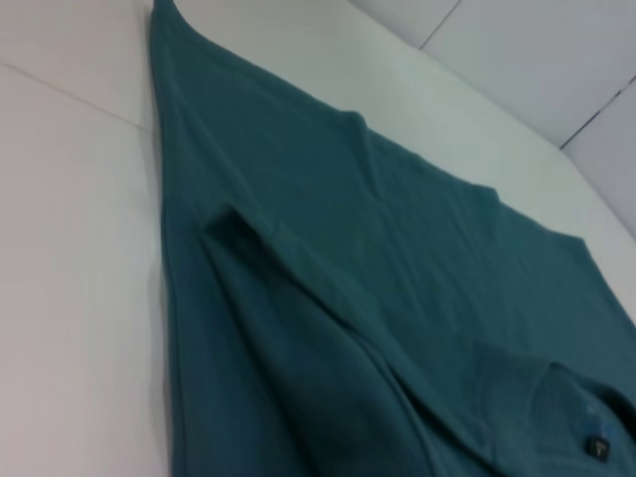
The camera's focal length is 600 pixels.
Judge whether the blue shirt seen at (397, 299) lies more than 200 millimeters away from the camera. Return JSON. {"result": true}
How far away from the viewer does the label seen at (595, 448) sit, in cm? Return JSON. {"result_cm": 36.8}
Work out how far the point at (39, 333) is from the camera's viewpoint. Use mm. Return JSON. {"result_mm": 196}
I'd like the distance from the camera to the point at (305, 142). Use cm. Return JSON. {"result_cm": 42.7}
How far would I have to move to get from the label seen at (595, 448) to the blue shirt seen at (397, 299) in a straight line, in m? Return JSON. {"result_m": 0.151}
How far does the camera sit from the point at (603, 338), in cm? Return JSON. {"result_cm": 53.6}
